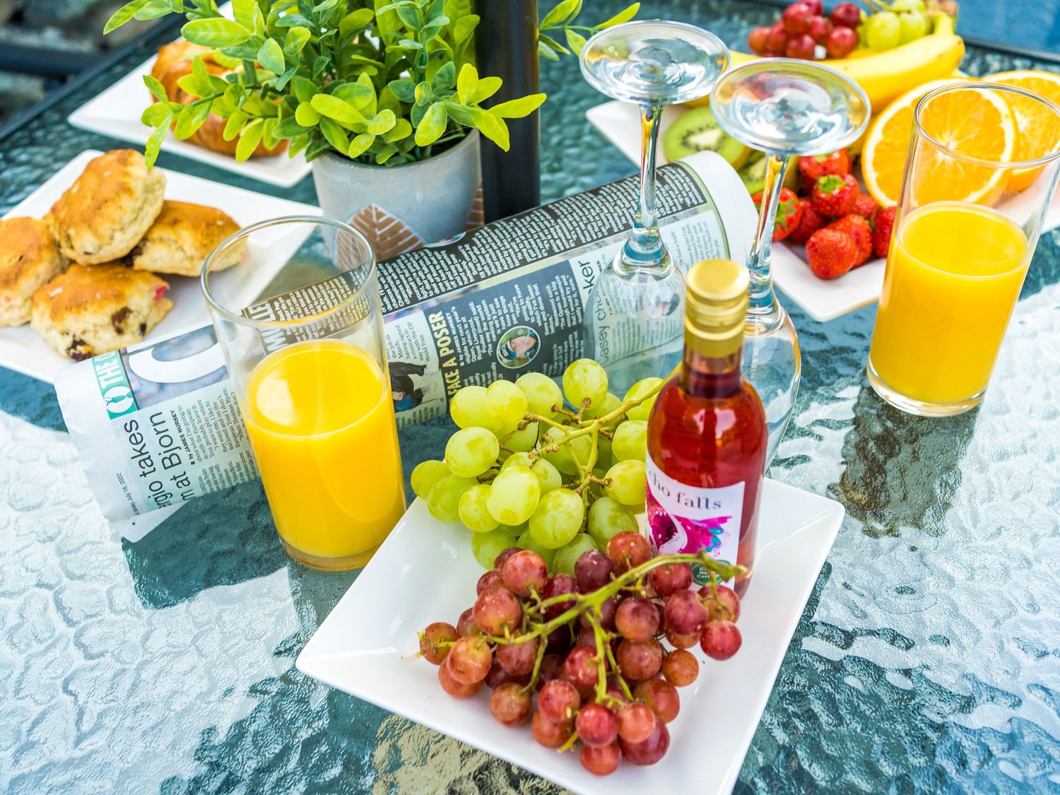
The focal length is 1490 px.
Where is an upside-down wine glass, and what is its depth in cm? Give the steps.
Position in the image: (784, 135)
Edges: (767, 466), (793, 59)
Size in the image = √((793 - 767)² + (466 - 59)²) = 408 px
Physical size ≈ 16.8 cm
Depth = focal length · physical size / size in the image = 1490 · 16.8 / 408 = 61.4 cm
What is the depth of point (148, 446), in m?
0.722
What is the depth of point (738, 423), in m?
0.589
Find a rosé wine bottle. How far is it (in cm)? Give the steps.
Position in the image: (707, 432)
Edges: (704, 581), (716, 260)
Size in the image = √((716 - 704)² + (581 - 260)²) = 321 px
Physical size ≈ 12.9 cm
Depth = focal length · physical size / size in the image = 1490 · 12.9 / 321 = 59.9 cm
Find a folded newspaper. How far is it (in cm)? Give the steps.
Position in the image: (426, 328)
Edges: (82, 455), (744, 195)
Size in the image = √((744 - 82)² + (455 - 195)²) = 711 px
Physical size ≈ 36.5 cm
Depth = focal length · physical size / size in the image = 1490 · 36.5 / 711 = 76.5 cm
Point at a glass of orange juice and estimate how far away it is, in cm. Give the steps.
Position in the image: (314, 389)
Edges: (285, 220), (345, 567)
Size in the image = √((345 - 285)² + (567 - 220)²) = 352 px
Physical size ≈ 15.9 cm
Depth = focal length · physical size / size in the image = 1490 · 15.9 / 352 = 67.3 cm
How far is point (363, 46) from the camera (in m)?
0.776
